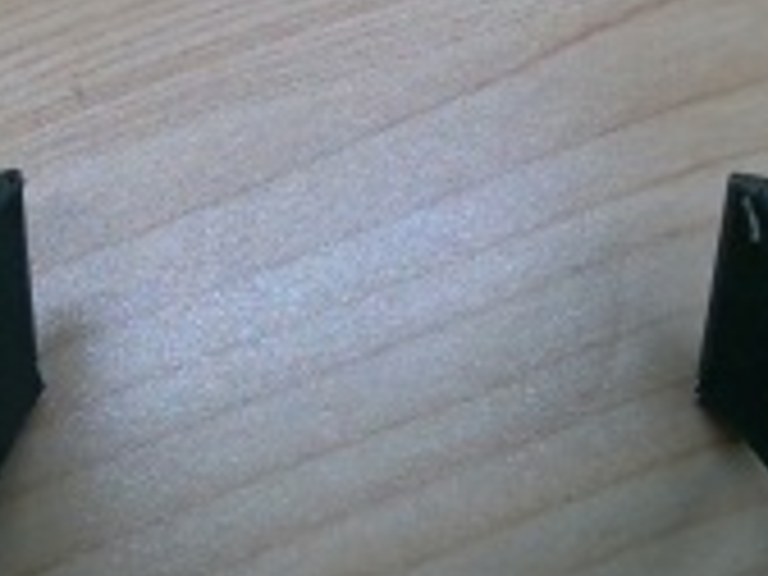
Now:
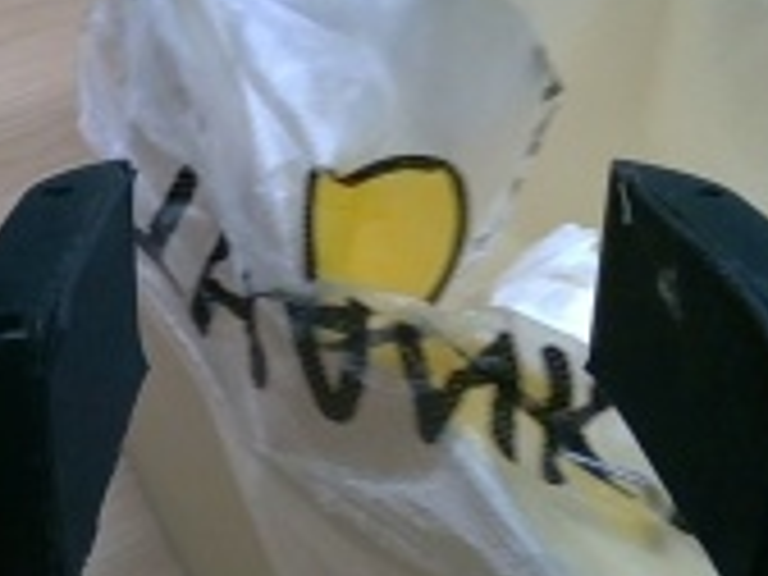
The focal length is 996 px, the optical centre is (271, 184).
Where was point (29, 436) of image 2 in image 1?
on the gripper
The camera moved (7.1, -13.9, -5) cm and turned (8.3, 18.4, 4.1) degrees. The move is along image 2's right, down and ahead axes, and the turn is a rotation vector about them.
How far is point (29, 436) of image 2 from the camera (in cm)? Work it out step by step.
In image 1: it moves with the camera, so can't triangulate
Estimated depth ~ 7.2 cm
